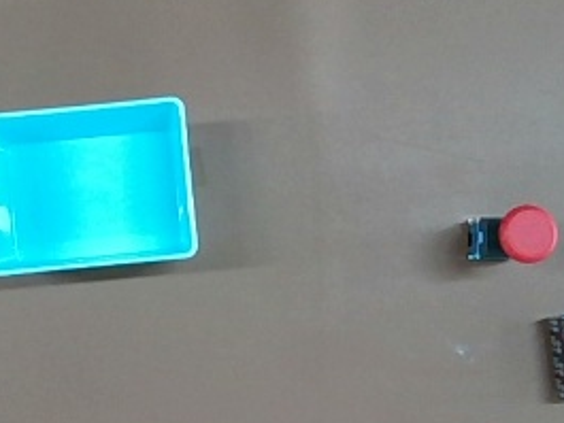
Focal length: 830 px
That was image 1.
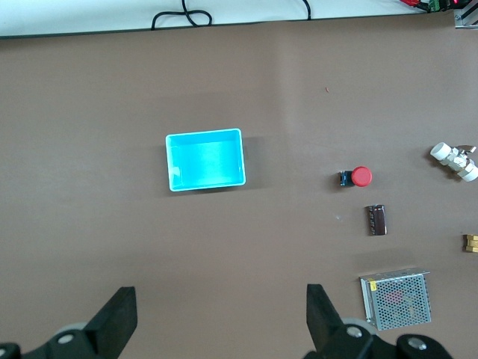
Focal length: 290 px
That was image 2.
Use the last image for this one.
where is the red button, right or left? right
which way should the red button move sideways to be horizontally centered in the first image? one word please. left
